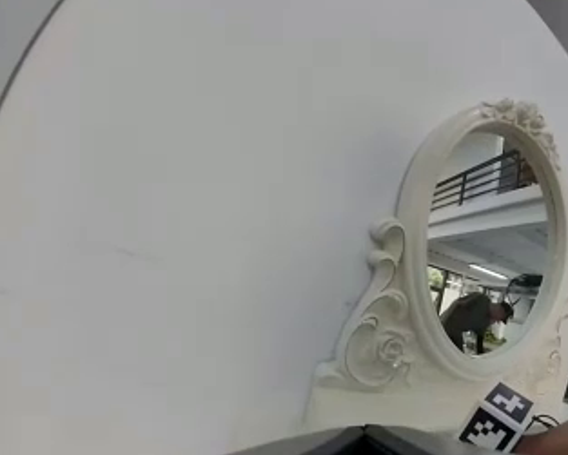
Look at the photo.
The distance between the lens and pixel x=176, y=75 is 52.7 cm.
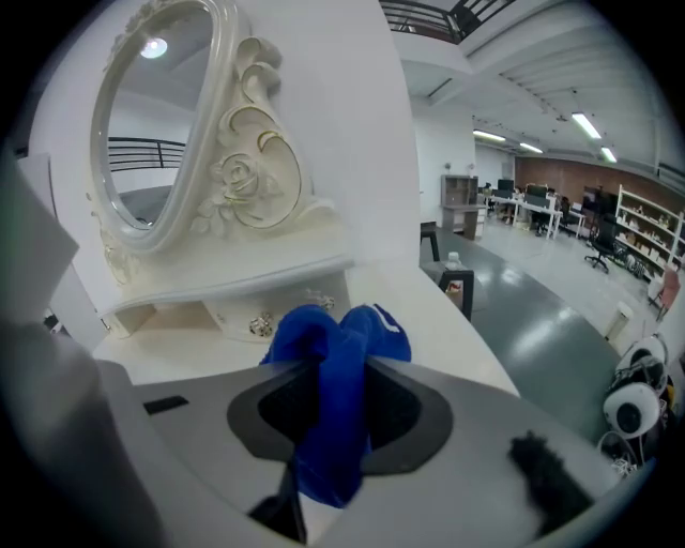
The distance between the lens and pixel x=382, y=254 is 30.1 cm.
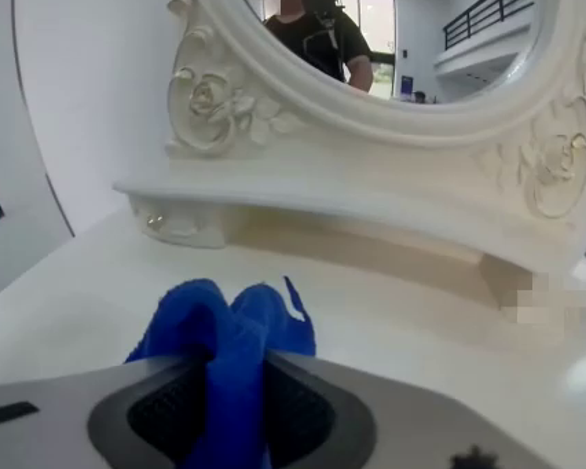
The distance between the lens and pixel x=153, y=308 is 17.3 cm.
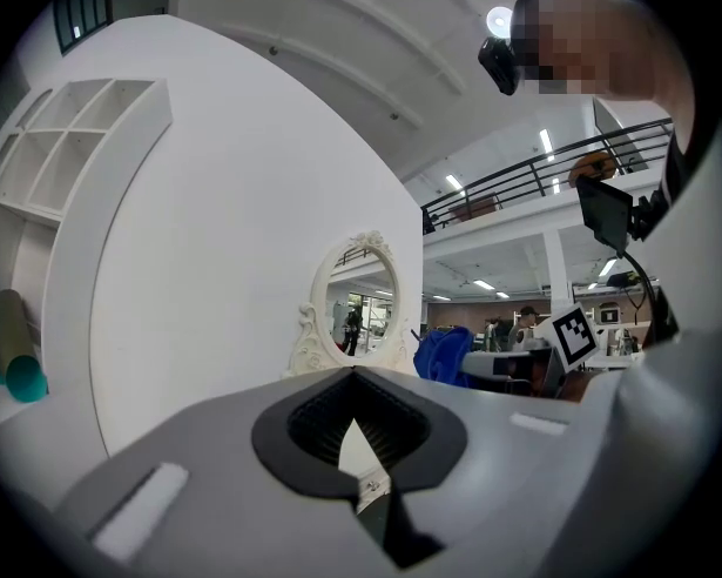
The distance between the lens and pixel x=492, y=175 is 248.2 cm.
